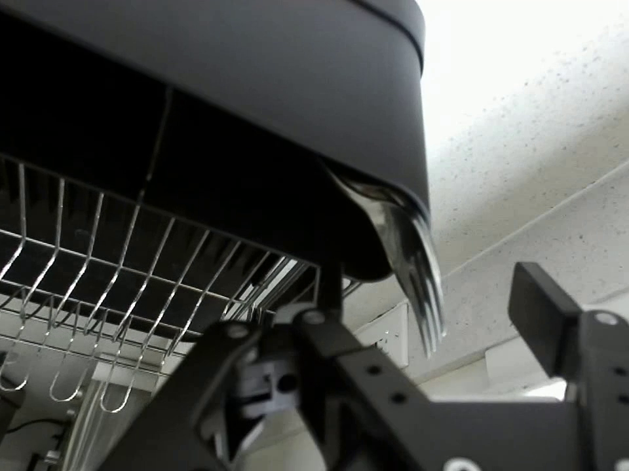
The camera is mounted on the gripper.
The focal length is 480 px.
The point at x=621, y=404 is at a depth of 8.2 cm.
Measured from the camera, the farther of the point at x=392, y=418 and the point at x=74, y=332 is the point at x=74, y=332.
The point at x=526, y=319 is at a depth of 14.9 cm.
For the point at x=502, y=222 versus the point at x=13, y=408, the deeper object is the point at x=13, y=408.
The distance between the lens and the point at x=122, y=380 is 82.8 cm.
